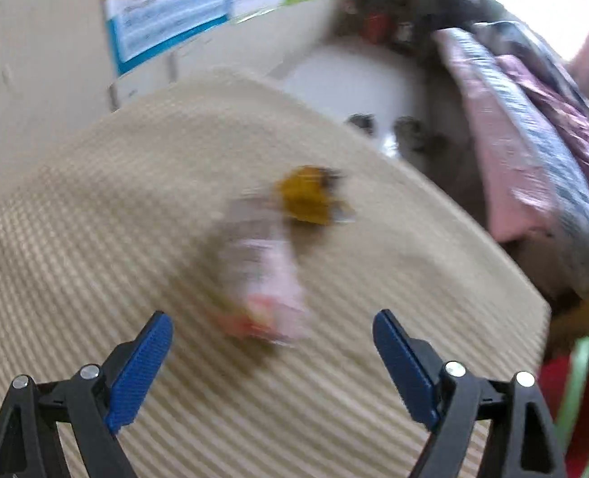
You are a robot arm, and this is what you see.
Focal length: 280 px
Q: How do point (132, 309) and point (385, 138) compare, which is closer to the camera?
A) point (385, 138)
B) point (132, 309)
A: B) point (132, 309)
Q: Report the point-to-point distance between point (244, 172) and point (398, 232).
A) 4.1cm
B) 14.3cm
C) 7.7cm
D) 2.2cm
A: B) 14.3cm
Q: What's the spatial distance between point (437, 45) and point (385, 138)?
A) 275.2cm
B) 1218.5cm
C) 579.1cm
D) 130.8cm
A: D) 130.8cm
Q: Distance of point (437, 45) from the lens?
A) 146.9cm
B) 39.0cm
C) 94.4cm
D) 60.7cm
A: A) 146.9cm
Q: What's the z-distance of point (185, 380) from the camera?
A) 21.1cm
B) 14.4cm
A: B) 14.4cm
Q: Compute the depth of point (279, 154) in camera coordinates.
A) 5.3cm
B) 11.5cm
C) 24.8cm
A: C) 24.8cm
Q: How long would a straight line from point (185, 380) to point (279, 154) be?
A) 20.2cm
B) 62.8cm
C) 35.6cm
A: A) 20.2cm
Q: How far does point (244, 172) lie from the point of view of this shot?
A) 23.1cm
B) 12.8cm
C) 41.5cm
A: A) 23.1cm
